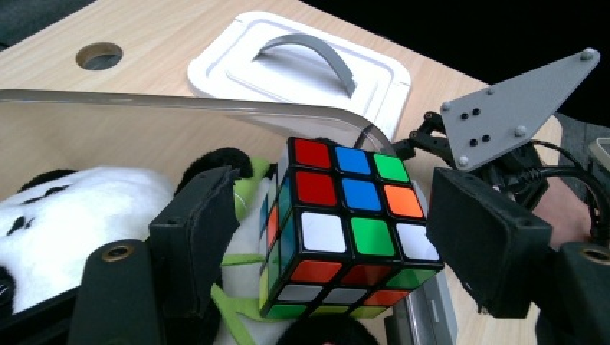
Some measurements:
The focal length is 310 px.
The camera sees the cube at (346, 227) at a depth of 102 mm.
Looking through the camera, the panda plush at (65, 209) is about 138 mm away.
The point at (410, 304) appears at a camera distance of 150 mm.
